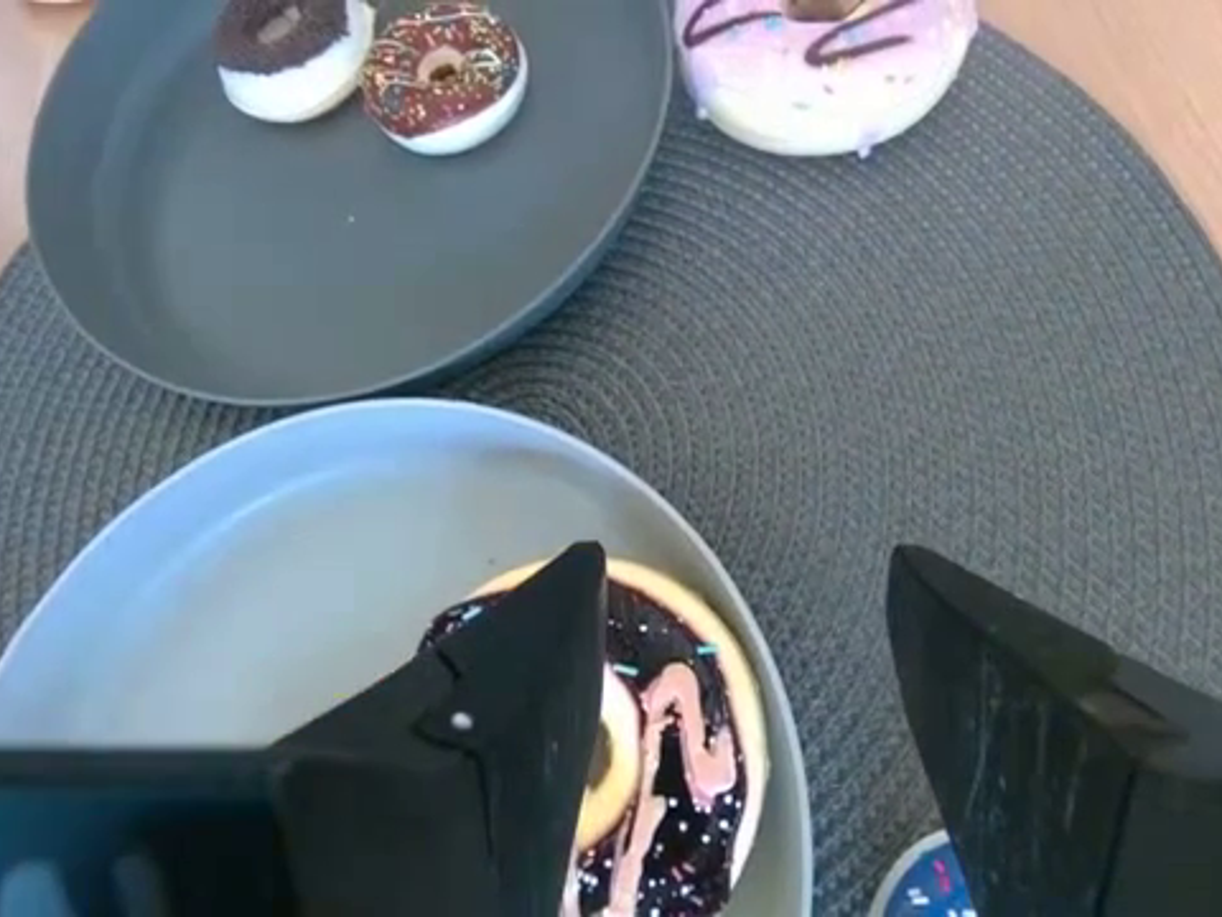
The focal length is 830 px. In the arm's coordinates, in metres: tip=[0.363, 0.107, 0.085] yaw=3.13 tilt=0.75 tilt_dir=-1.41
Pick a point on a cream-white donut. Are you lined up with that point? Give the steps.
Cream-white donut: pixel (818, 75)
Where the gripper would land if lowered straight down: (784, 667)
Error right in the image ≈ 0.015 m
Error up in the image ≈ 0.147 m
Image right, in the arm's axes = (cos(yaw), sin(yaw)) = (cos(3.13), sin(3.13)) = (-1.000, 0.012)
Image up, in the arm's axes = (-sin(yaw), cos(yaw)) = (-0.012, -1.000)
Move = error right * image right + error up * image up = 0.015 * (-1.000, 0.012) + 0.147 * (-0.012, -1.000) = (-0.017, -0.147) m
Target = tip + move = (0.363, 0.107) + (-0.017, -0.147) = (0.346, -0.040) m
Distance to move = sqrt((-0.017)^2 + (-0.147)^2) = 0.148 m
Lined up (within 0.02 m)? 0.148 >= 0.02, so no
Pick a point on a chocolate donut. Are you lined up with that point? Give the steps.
Chocolate donut: pixel (444, 67)
Where the gripper would land if lowered straight down: (784, 667)
Error right in the image ≈ -0.091 m
Error up in the image ≈ 0.173 m
Image right, in the arm's axes = (cos(yaw), sin(yaw)) = (cos(3.13), sin(3.13)) = (-1.000, 0.012)
Image up, in the arm's axes = (-sin(yaw), cos(yaw)) = (-0.012, -1.000)
Move = error right * image right + error up * image up = -0.091 * (-1.000, 0.012) + 0.173 * (-0.012, -1.000) = (0.089, -0.174) m
Target = tip + move = (0.363, 0.107) + (0.089, -0.174) = (0.452, -0.067) m
Distance to move = sqrt(0.089^2 + (-0.174)^2) = 0.195 m
Lined up (within 0.02 m)? 0.195 >= 0.02, so no
